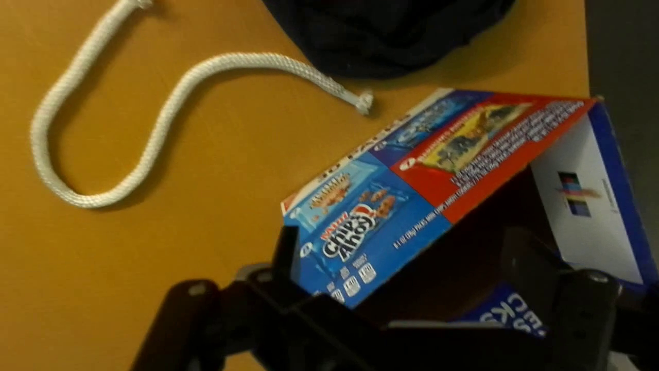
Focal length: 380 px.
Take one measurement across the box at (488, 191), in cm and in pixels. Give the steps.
Actual span ≈ 32.5 cm
Endpoints: (281, 206), (628, 182)
Span in the image = √((628 − 281)² + (206 − 182)²) = 348 px
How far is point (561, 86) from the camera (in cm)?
45.4
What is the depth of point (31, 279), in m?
0.446
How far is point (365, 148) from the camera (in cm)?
43.4
